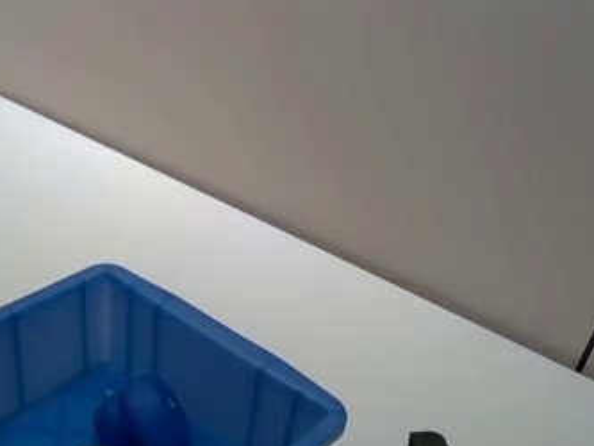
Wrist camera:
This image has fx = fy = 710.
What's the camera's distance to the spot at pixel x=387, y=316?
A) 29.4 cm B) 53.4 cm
B) 53.4 cm
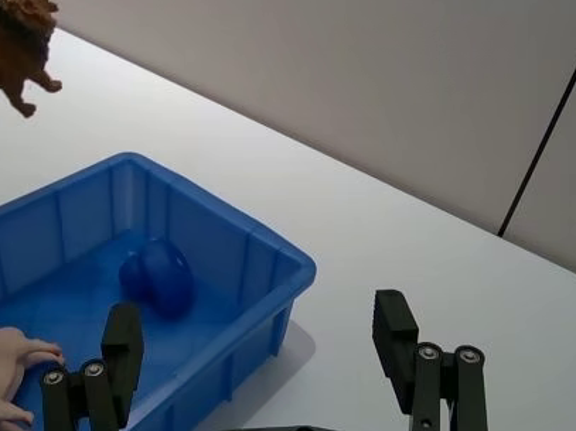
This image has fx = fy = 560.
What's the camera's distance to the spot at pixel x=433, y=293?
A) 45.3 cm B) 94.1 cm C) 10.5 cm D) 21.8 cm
A) 45.3 cm
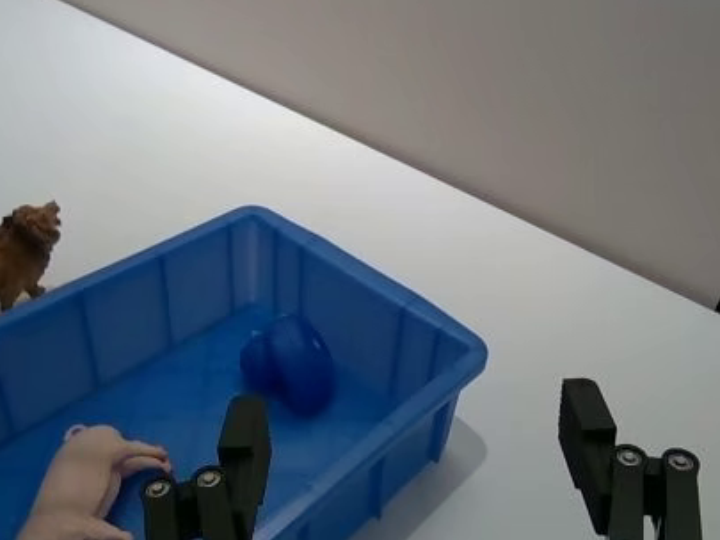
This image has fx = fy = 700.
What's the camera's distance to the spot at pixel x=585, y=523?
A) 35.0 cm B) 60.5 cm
A) 35.0 cm
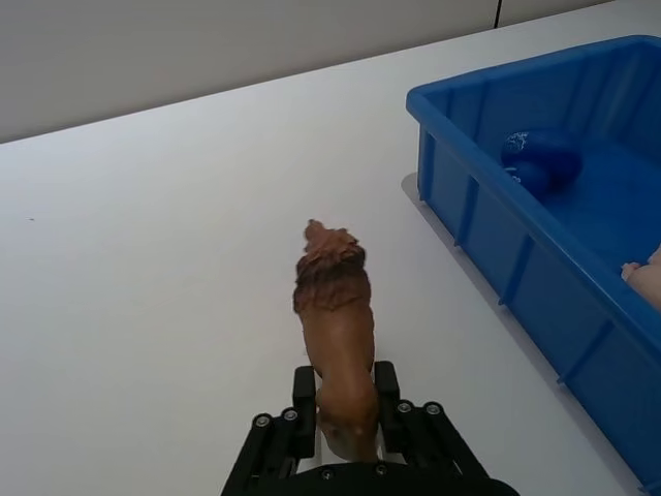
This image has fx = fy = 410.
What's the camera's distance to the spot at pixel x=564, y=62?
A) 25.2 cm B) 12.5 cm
A) 25.2 cm
